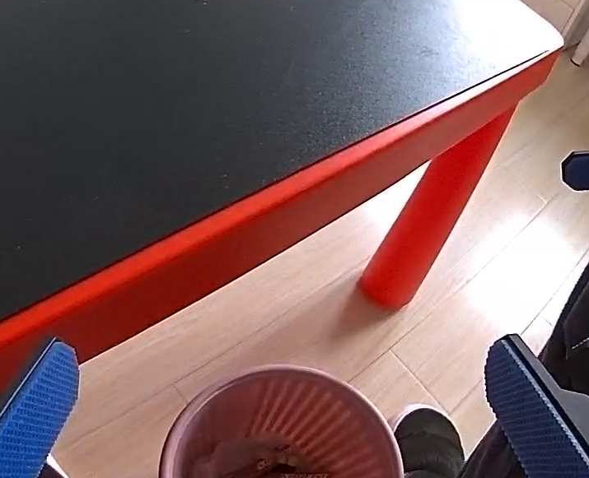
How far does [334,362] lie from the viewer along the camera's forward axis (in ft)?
2.251

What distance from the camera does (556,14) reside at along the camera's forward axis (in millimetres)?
1323

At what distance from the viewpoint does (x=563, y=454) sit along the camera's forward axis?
0.077 metres

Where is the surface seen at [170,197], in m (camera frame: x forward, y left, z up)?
(0.207, 0.052, 0.017)

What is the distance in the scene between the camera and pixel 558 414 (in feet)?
0.269

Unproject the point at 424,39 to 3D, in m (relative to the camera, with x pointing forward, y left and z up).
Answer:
(0.326, -0.092, 0.138)

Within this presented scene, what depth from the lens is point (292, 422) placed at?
1.775 feet

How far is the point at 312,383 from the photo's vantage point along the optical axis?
45.8 centimetres

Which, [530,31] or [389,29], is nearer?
[389,29]

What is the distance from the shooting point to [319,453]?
0.549 meters

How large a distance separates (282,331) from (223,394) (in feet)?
0.861

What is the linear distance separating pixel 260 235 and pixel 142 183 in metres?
0.058

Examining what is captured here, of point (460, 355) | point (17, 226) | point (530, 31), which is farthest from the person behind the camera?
point (460, 355)

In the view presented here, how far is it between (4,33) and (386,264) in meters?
0.561

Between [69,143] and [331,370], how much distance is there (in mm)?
538

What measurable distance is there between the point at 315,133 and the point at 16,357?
0.558 feet

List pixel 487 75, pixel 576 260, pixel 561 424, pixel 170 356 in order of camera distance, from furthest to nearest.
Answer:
pixel 576 260
pixel 170 356
pixel 487 75
pixel 561 424

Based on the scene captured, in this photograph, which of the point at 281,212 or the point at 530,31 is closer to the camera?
the point at 281,212

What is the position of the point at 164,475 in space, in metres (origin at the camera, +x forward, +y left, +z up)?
(0.370, 0.103, -0.193)

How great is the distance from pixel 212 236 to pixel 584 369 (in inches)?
5.69

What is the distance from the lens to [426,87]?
0.953 ft

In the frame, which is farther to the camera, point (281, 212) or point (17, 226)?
point (281, 212)

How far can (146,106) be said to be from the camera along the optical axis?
0.777ft
